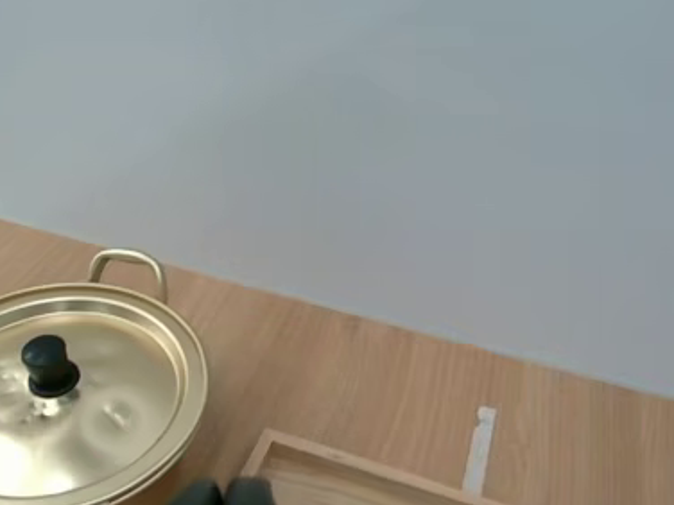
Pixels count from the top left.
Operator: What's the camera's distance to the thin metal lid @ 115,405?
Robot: ~36.0 cm
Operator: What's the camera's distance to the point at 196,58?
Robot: ~45.9 cm
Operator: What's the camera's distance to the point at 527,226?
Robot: ~45.6 cm
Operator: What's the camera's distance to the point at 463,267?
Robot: ~48.8 cm
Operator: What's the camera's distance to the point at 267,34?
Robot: ~43.6 cm
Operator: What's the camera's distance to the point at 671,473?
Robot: ~44.4 cm
